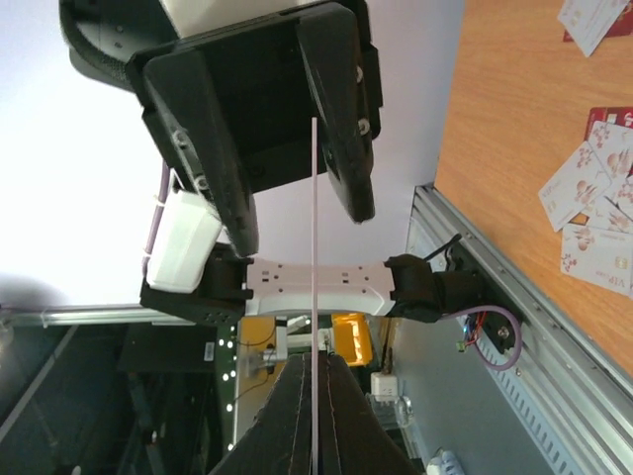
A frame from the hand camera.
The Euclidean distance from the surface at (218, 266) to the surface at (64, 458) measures 361.2cm.
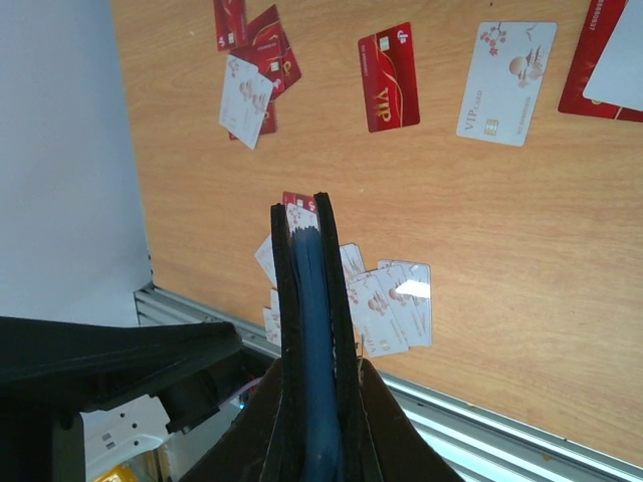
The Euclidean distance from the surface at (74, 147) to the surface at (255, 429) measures 72.9cm.
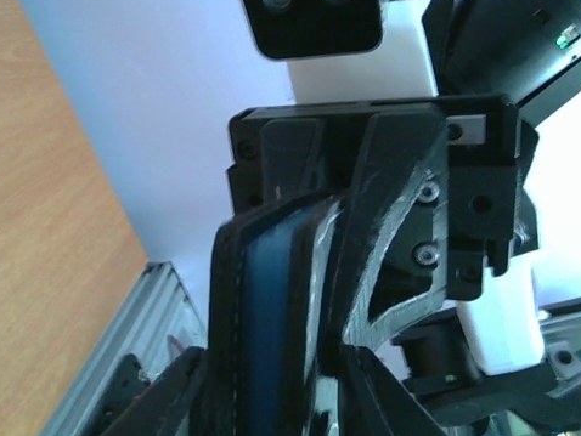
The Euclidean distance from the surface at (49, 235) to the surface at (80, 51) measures 27.8cm.
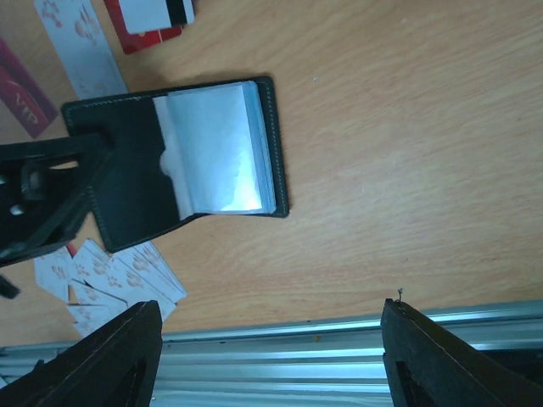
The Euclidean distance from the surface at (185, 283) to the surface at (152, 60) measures 21.6cm.
